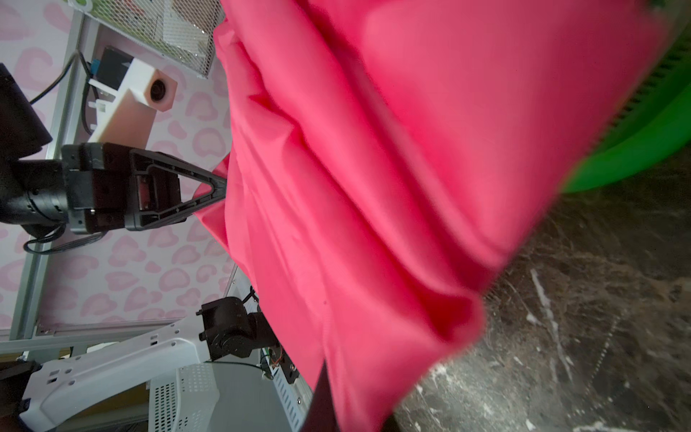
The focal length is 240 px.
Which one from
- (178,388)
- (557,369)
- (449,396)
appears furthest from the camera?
(178,388)

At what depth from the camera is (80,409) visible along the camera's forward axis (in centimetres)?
30.4

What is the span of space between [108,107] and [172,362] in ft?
1.077

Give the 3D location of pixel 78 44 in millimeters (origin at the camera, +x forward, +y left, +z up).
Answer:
(416, 455, 275)

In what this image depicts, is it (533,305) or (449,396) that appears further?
(449,396)

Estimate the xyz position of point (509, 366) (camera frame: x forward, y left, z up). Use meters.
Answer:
(0.231, -0.160, -0.134)

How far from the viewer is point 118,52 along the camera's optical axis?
20.4cm

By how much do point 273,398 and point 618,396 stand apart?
1.634ft

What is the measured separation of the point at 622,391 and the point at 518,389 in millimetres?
69

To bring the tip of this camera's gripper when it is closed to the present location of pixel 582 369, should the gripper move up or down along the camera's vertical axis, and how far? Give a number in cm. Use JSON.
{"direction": "down", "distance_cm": 6.6}

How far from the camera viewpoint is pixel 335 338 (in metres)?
0.078

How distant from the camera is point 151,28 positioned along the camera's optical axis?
0.401 metres

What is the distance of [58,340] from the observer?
1.794 ft

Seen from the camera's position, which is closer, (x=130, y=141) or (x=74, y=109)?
(x=130, y=141)

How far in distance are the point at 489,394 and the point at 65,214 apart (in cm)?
41.6

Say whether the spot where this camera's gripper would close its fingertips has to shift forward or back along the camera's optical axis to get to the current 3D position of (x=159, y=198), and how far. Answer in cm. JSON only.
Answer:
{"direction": "forward", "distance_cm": 11.8}

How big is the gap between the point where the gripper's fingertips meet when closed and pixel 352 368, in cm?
2.3

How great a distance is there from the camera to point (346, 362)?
0.074 meters

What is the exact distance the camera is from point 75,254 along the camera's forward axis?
20.80 inches

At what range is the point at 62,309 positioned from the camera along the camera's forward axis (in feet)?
1.806

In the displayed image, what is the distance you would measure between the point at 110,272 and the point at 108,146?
0.576m

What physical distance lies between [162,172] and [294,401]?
41.1cm

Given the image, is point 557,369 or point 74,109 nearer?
point 557,369

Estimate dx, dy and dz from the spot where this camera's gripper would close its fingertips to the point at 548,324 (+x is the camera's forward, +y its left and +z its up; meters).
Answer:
(0.122, -0.185, -0.040)

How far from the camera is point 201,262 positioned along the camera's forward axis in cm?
69.4

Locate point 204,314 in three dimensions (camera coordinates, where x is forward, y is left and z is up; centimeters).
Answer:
(41.3, 23.6, -15.6)

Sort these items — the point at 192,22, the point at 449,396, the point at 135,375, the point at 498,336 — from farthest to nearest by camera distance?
1. the point at 192,22
2. the point at 135,375
3. the point at 449,396
4. the point at 498,336
